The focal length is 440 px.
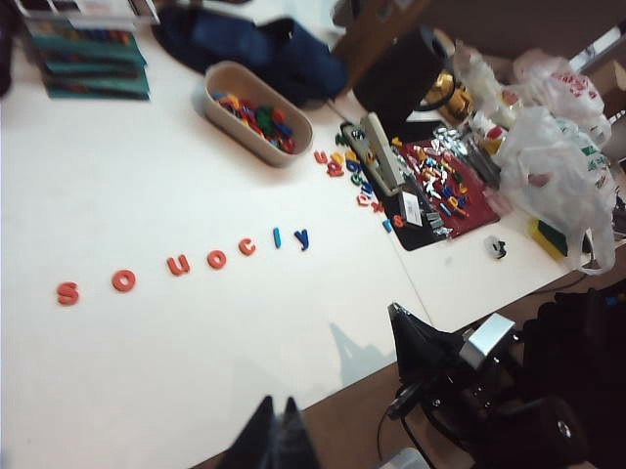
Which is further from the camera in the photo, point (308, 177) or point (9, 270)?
point (308, 177)

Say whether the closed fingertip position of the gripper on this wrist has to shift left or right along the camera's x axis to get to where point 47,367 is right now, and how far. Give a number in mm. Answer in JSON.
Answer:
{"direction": "left", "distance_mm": 255}

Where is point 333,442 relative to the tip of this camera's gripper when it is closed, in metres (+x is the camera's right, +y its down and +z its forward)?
(0.045, 0.591, 1.262)

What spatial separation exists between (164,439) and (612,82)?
65.96 inches

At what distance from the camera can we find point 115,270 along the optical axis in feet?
1.668

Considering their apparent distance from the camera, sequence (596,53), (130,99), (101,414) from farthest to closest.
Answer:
(596,53)
(130,99)
(101,414)

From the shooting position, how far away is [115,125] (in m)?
0.598

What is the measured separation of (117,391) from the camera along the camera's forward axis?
0.454 m

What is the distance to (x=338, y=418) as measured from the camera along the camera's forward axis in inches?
55.29

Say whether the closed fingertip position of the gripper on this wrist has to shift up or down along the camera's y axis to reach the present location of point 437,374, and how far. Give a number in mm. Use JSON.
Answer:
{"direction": "down", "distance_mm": 111}

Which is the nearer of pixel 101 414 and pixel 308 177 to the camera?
pixel 101 414

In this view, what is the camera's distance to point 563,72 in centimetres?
137.7

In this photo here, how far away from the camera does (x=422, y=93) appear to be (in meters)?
0.920

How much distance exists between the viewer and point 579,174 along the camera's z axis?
100.8 centimetres

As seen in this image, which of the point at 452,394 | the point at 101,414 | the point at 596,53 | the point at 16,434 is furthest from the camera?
the point at 596,53

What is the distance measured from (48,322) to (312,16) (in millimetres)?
835

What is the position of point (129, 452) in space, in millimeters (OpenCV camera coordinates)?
(-187, 212, 435)

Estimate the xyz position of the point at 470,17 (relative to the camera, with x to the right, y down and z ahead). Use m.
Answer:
(0.394, -0.577, 1.177)

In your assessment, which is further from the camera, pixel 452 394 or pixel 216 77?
pixel 216 77

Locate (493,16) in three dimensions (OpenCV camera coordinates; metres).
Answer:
(0.465, -0.594, 1.206)

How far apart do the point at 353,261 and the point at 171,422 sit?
0.363 meters

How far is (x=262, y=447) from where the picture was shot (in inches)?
3.20

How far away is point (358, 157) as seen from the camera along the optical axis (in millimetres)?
852

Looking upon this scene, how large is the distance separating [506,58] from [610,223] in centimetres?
67.8

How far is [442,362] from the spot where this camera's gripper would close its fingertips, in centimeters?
42.0

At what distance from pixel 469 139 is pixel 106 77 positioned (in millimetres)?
829

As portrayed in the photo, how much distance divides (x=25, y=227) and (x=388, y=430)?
131.7 cm
